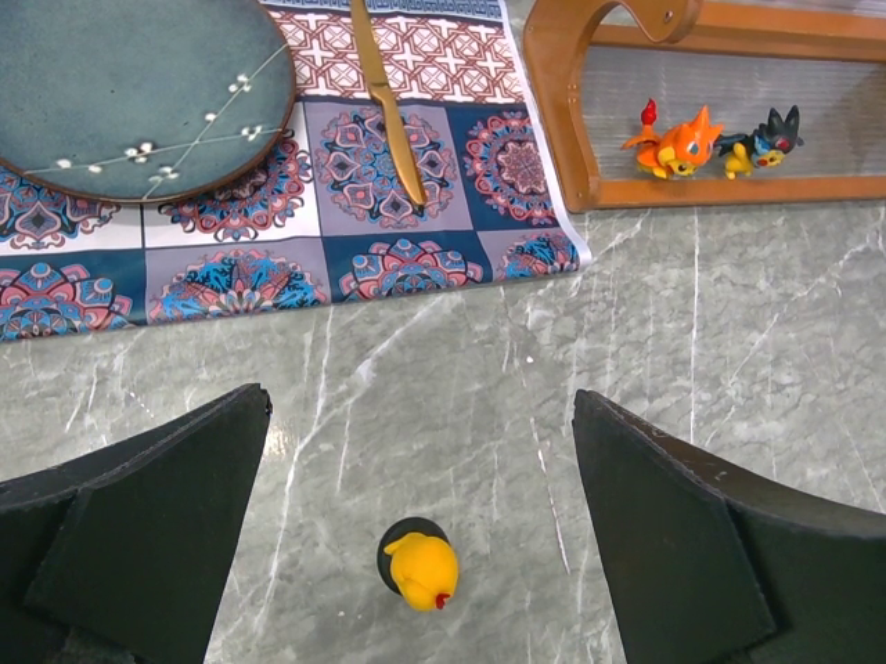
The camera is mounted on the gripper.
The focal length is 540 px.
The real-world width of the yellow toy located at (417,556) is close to 1.5 in.
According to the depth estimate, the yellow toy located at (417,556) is 11.4 in from the camera.
